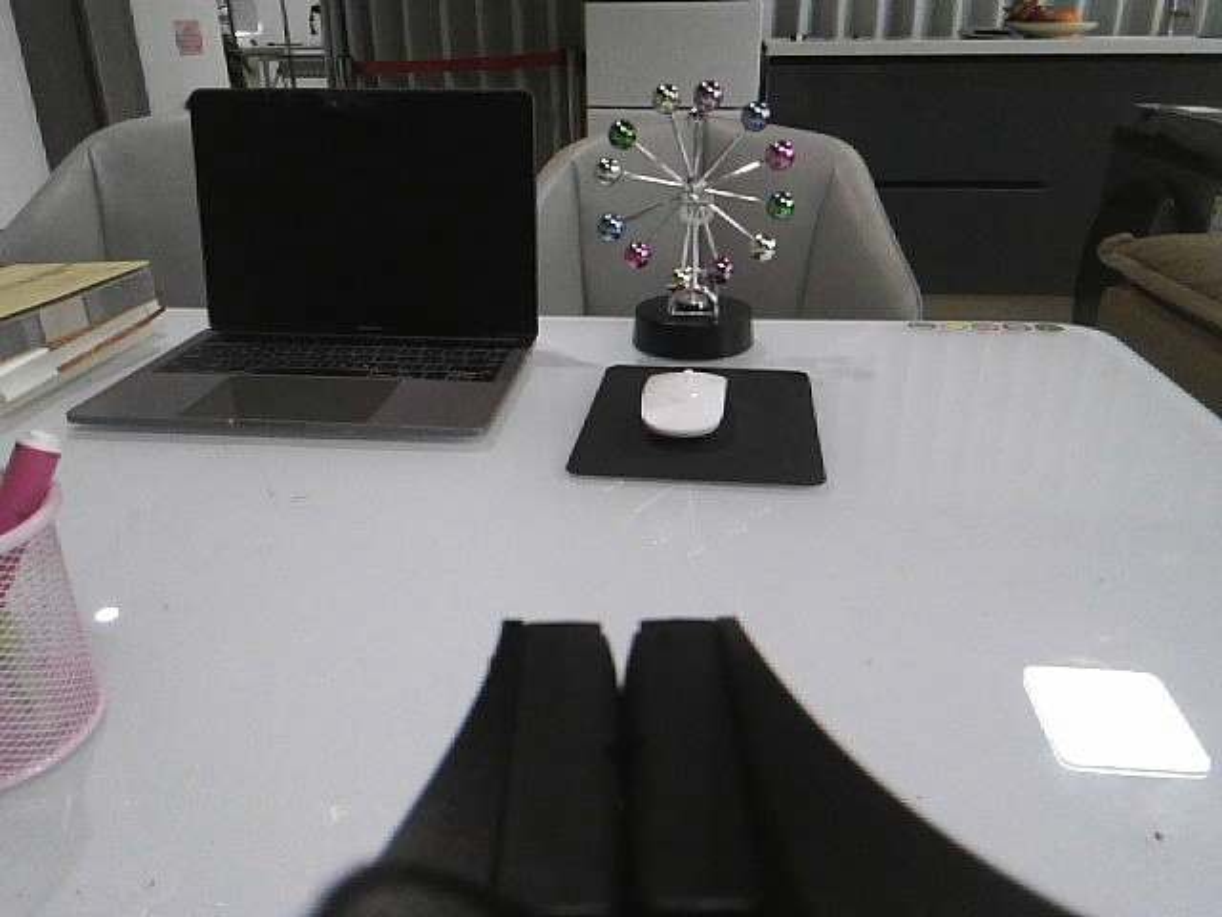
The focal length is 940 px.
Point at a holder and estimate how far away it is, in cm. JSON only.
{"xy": [52, 705], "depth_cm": 36.1}
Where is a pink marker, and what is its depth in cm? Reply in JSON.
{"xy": [35, 453], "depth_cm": 35.3}
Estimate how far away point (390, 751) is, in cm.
37.1
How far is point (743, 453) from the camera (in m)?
0.616
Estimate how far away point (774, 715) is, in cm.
9.5
